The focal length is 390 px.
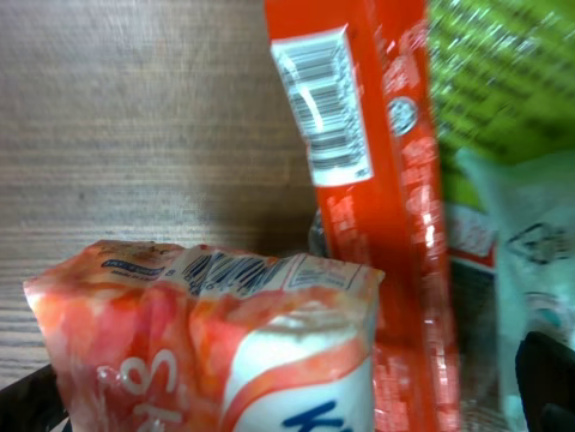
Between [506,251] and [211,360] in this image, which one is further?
[506,251]

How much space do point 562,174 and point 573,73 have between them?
0.02 m

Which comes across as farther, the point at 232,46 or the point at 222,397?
the point at 232,46

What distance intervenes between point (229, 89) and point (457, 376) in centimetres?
10.4

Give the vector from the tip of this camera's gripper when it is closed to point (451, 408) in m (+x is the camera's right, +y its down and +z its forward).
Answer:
(0.039, 0.021, 0.012)

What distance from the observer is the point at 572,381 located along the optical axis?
0.07m

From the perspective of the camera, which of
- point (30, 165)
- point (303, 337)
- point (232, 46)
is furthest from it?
point (30, 165)

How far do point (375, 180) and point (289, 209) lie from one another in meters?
0.04

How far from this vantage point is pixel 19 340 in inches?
6.38

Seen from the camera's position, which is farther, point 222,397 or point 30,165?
point 30,165

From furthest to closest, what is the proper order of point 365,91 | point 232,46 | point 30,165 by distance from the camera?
point 30,165 > point 232,46 > point 365,91

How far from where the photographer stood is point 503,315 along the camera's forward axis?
0.09 metres

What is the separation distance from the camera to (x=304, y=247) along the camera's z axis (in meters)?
0.13

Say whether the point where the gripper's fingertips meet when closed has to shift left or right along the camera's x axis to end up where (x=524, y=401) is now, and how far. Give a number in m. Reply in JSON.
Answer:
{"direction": "right", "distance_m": 0.049}

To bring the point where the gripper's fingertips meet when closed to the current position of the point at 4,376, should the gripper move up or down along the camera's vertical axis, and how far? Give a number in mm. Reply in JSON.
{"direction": "down", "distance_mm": 33}

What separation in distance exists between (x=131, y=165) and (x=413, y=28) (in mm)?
90

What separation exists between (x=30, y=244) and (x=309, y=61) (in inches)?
4.57

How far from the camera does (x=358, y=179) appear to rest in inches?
3.56

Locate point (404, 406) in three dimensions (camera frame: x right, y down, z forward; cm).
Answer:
(3.4, 5.5, 10.8)

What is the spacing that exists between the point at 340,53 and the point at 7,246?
5.13 inches

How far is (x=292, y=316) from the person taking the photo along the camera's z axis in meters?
0.06

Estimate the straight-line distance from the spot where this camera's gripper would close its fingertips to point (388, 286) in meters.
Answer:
0.02

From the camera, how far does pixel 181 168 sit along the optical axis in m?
0.12

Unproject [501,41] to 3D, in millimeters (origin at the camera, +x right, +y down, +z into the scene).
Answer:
(47, -38, 81)

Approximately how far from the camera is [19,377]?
6.77 inches

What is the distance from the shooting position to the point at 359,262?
9.8 centimetres

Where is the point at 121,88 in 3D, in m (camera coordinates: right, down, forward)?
(-0.046, -0.036, 0.114)
